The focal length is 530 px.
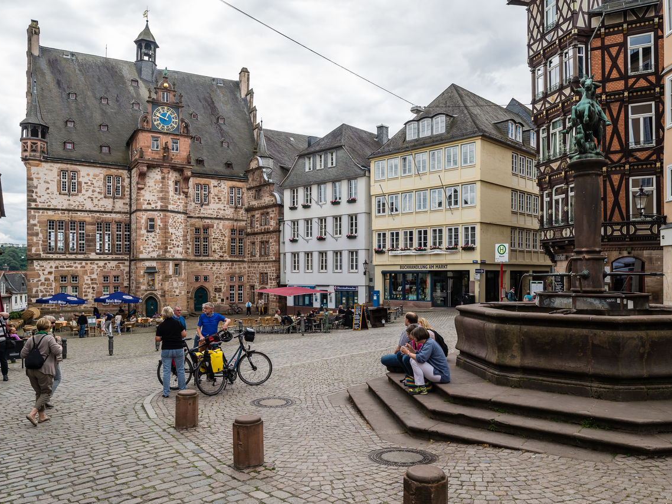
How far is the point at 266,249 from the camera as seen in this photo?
1892 inches

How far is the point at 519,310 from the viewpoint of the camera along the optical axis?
39.2 feet

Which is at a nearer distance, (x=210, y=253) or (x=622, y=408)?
(x=622, y=408)

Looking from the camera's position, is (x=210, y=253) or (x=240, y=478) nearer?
(x=240, y=478)

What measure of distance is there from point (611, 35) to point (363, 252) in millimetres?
20957

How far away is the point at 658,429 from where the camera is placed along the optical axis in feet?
21.4

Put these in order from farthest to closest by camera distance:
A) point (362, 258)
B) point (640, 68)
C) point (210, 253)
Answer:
point (210, 253) > point (362, 258) > point (640, 68)

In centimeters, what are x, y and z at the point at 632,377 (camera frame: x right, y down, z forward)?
(399, 169, 733)

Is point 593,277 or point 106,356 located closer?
point 593,277

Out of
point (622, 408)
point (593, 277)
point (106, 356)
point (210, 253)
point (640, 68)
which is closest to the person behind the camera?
point (622, 408)

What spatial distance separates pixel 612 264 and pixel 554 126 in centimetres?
785

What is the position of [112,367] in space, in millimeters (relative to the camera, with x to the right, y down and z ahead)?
(-6445, 3332, 15275)

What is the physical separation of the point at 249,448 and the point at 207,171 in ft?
145

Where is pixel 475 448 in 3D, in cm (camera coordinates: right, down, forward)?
(175, 246, 676)

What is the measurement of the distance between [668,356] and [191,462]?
648 cm

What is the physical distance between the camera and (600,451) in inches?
249

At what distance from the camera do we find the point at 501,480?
18.6 feet

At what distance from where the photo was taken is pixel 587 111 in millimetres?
10417

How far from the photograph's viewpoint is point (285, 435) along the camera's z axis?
25.1 ft

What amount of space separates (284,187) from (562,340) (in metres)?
38.9

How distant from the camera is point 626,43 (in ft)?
80.4

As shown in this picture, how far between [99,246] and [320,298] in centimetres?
1868

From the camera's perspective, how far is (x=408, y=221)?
37.3 metres
